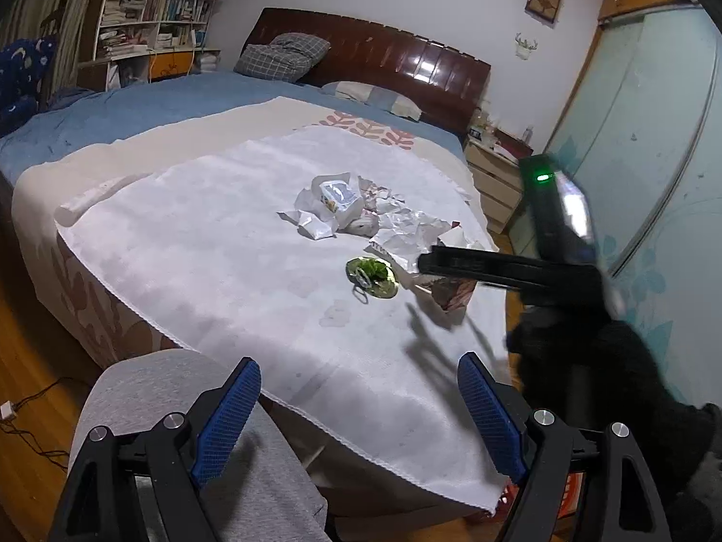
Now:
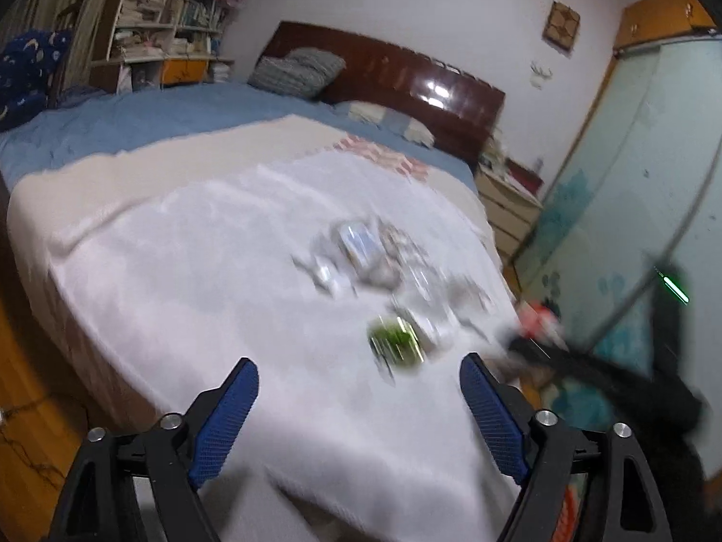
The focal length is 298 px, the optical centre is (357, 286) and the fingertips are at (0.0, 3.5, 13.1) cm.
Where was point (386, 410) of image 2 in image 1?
[362, 328]
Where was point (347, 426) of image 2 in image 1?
[325, 342]
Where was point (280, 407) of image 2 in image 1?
[262, 324]
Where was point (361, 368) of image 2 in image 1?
[339, 293]
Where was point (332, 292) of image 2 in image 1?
[314, 236]
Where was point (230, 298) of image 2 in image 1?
[222, 243]
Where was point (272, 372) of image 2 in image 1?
[256, 296]
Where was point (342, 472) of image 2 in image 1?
[319, 384]
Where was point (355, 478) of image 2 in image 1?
[333, 393]
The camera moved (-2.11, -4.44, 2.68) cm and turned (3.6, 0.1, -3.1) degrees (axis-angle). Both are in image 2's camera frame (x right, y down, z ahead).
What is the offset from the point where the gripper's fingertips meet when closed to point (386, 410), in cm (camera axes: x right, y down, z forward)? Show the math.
Match in image 1: (362, 328)
Lens distortion: too large to triangulate
Estimated depth ~ 21.4 cm
Right of the camera ~ 2.2 cm
Down from the camera ~ 9.6 cm
Offset = (right, down, depth) - fingertips = (2.2, 9.6, 21.4) - (0.0, 3.5, 13.1) = (2.2, 6.1, 8.3) cm
Between the fingers? no
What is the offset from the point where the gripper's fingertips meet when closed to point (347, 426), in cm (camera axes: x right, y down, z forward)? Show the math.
Match in image 1: (325, 342)
Lens distortion: too large to triangulate
Estimated depth ~ 18.9 cm
Right of the camera ~ -0.7 cm
Down from the camera ~ 9.7 cm
Offset = (right, down, depth) - fingertips = (-0.7, 9.7, 18.9) - (0.0, 3.5, 13.1) = (-0.7, 6.2, 5.8) cm
Between the fingers? no
